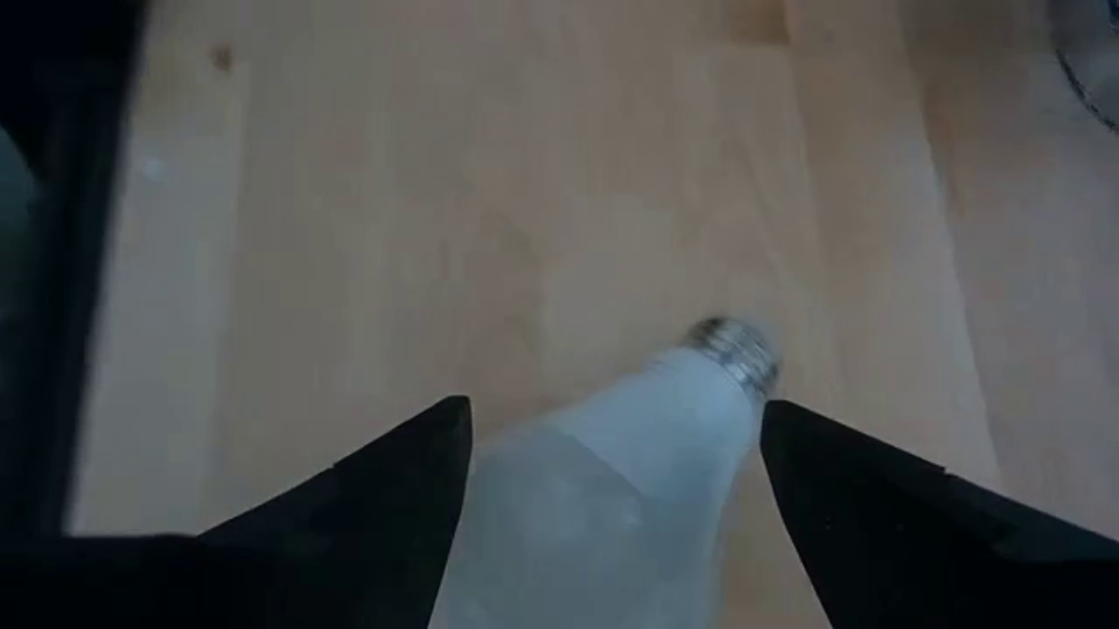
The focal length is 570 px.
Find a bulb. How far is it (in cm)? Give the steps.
Position in the image: (581, 570)
Opposite edges: (483, 446), (721, 509)
Size in the image = sqrt((721 - 483)^2 + (509 - 446)^2) = 246 px
Real size: about 6.1 cm
Depth = focal length * real size / size in the image = 570 * 6.1 / 246 = 14.1 cm
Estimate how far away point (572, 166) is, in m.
0.167
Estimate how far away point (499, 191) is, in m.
0.164
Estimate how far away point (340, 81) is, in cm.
16.7
